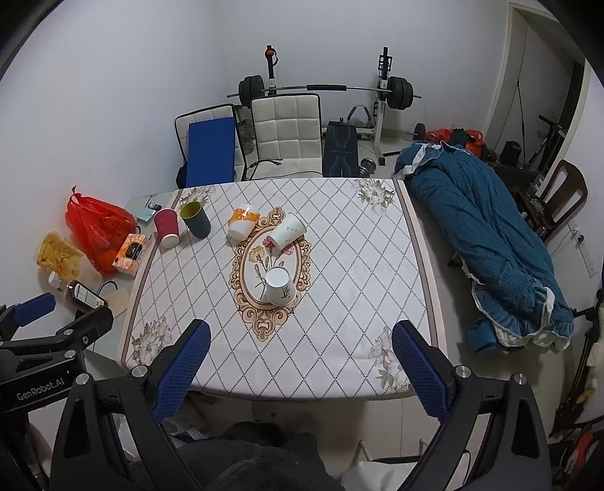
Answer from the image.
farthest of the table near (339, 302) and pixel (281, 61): pixel (281, 61)
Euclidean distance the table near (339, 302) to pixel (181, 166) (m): 1.32
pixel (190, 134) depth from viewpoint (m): 1.15
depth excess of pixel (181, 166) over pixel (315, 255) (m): 0.66
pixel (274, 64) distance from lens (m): 1.49
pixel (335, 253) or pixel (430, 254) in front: pixel (335, 253)
